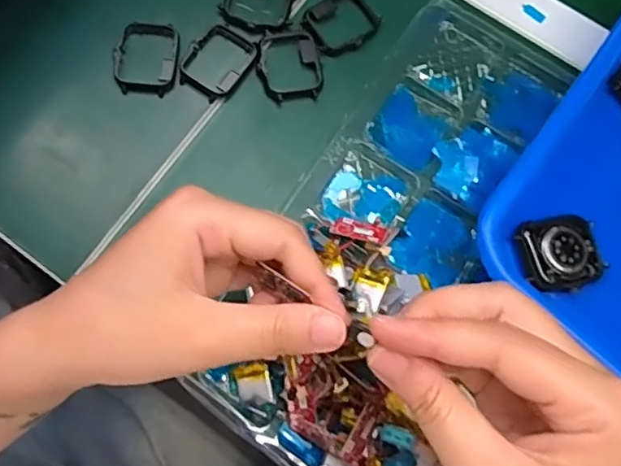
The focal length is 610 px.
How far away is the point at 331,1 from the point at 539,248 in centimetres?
19.3

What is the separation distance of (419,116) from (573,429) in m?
0.21

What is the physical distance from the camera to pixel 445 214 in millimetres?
356

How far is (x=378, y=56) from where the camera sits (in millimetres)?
373

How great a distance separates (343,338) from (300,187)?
12.8 cm

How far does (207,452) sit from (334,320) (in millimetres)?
268

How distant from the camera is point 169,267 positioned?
0.721ft

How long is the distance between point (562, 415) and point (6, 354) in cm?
19.8

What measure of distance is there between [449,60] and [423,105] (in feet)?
0.12

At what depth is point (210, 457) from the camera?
0.46m

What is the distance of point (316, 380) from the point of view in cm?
30.6

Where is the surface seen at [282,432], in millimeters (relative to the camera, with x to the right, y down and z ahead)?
(-16, 97, 323)

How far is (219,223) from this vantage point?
0.23 meters

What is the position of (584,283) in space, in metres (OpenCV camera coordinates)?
(0.139, 0.023, 0.332)

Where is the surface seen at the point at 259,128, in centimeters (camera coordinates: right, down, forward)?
(-3.1, -6.4, 35.7)

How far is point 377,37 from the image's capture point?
375mm

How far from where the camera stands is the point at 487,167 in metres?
0.36

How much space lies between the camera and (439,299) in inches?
9.16

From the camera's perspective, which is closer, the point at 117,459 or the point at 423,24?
the point at 423,24
